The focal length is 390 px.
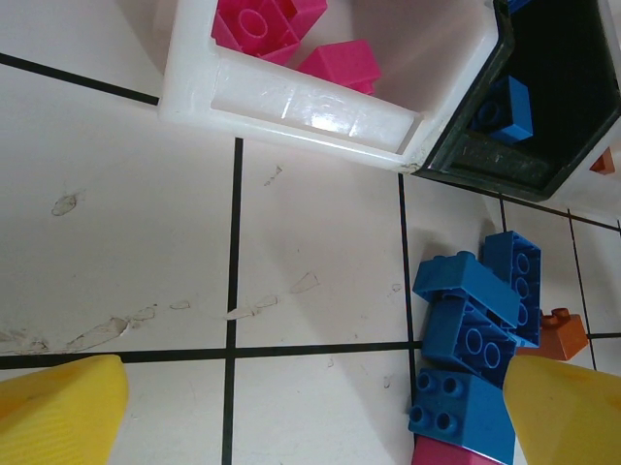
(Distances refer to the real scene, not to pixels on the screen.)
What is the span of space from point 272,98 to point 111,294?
0.297 feet

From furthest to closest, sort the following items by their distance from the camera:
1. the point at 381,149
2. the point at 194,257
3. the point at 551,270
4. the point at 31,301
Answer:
the point at 551,270 > the point at 381,149 > the point at 194,257 > the point at 31,301

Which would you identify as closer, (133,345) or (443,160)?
(133,345)

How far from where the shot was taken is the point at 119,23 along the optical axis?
0.154 meters

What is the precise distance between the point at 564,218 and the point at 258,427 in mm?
303

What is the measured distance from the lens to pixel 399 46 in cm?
19.1

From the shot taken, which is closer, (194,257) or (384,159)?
(194,257)

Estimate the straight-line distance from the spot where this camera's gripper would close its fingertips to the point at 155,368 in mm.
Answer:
72

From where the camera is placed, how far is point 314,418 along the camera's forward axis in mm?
165

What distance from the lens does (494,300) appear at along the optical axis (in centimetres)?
19.6

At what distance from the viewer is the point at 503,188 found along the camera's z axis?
0.225m

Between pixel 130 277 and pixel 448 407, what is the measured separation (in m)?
0.150

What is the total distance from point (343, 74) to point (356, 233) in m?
0.077

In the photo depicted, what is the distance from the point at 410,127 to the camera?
0.171 m

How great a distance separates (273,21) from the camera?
0.544 feet

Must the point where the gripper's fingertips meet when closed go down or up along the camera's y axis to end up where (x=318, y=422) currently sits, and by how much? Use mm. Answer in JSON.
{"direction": "down", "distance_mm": 47}

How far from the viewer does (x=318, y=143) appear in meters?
0.158

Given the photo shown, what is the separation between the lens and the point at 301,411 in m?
0.162

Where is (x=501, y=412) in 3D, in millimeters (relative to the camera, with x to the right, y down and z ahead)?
(92, 85, 182)

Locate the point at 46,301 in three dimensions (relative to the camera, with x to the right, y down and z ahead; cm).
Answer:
(-8.5, 2.2, 12.3)

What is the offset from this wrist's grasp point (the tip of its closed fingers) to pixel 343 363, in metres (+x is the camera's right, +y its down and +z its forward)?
(0.015, 0.026, 0.084)

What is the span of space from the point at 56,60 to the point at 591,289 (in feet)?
1.290

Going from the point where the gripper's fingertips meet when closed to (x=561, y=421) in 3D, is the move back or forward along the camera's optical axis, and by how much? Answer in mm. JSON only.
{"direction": "back", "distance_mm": 19}

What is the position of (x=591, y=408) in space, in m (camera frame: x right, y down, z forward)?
(0.050, 0.031, 0.067)

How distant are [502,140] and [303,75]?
137 millimetres

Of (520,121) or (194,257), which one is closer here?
(194,257)

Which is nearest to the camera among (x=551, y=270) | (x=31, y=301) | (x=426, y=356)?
(x=31, y=301)
